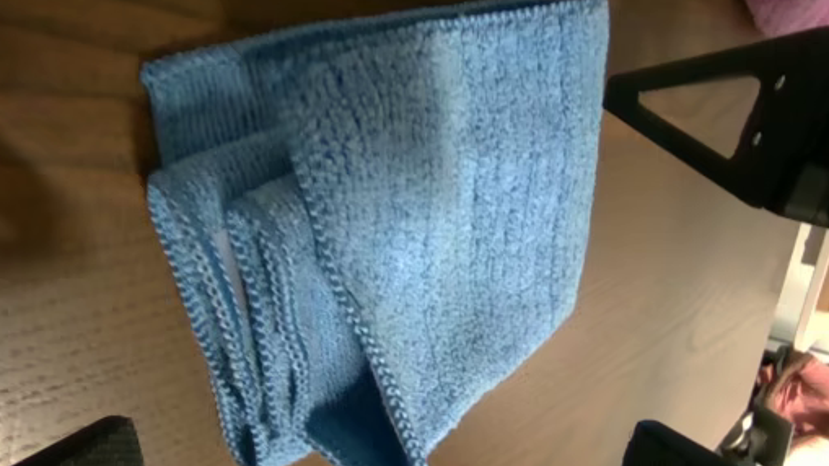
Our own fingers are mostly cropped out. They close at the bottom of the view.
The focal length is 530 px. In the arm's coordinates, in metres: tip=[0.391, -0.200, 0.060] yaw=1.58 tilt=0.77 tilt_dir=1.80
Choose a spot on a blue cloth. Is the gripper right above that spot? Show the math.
Blue cloth: at (370, 184)
Where the gripper would land: (242, 358)
Offset right in the picture ≈ 0.029 m
Offset up in the picture ≈ 0.041 m
Picture right, in the arm's axes = (cos(yaw), sin(yaw)) = (cos(1.58), sin(1.58)) = (-0.009, 1.000)
Picture up, in the arm's axes = (-sin(yaw), cos(yaw)) = (-1.000, -0.009)
Move = offset right × picture right + offset up × picture up = 0.029 × (-0.009, 1.000) + 0.041 × (-1.000, -0.009) = (-0.041, 0.029) m
Target = tip + move = (0.391, -0.200) + (-0.041, 0.029) = (0.350, -0.171) m
Distance to move = √((-0.041)² + 0.029²) = 0.050 m
Lined up (within 0.02 m)? 0.050 ≥ 0.02, so no
